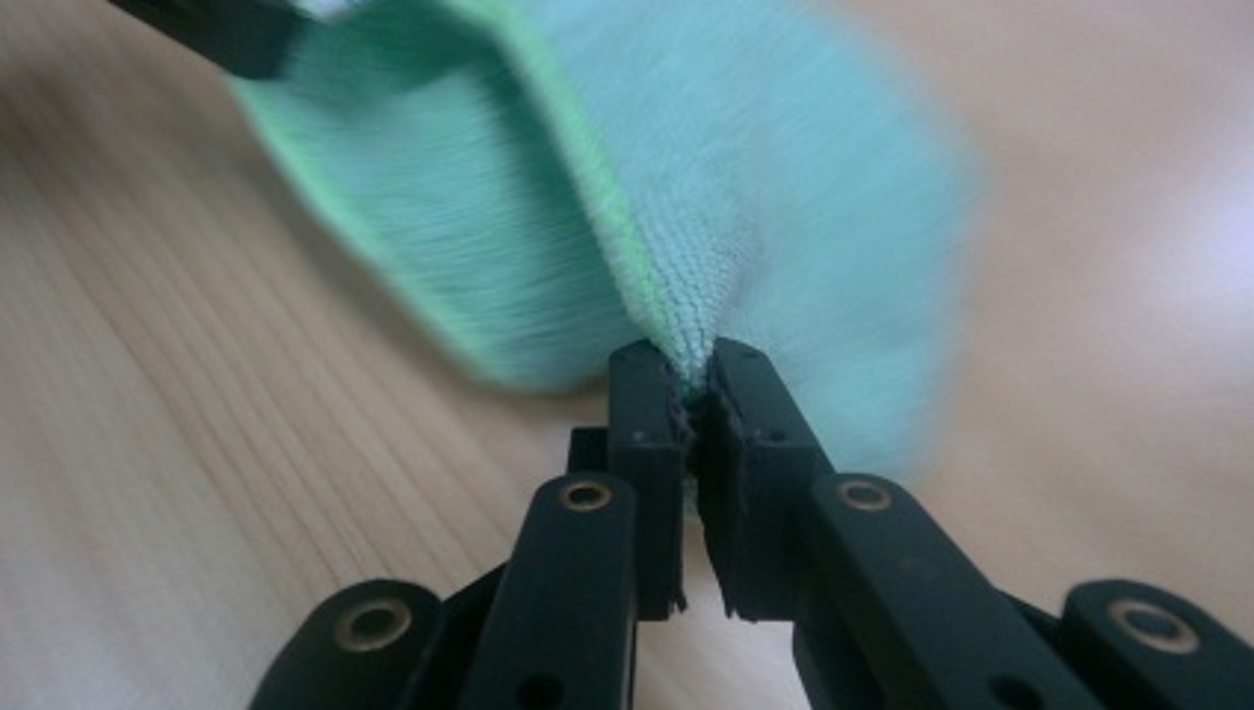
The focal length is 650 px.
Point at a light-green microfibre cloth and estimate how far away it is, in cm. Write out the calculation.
Location: (495, 122)
Opposite edges: (239, 92), (960, 269)
Span in pixels = √((960 - 239)² + (269 - 92)²) = 742 px
Actual span ≈ 19.7 cm
Depth = focal length × actual span / span in pixels = 650 × 19.7 / 742 = 17.3 cm
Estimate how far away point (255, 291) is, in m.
0.177
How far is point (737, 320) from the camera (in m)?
0.171
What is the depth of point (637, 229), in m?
0.126
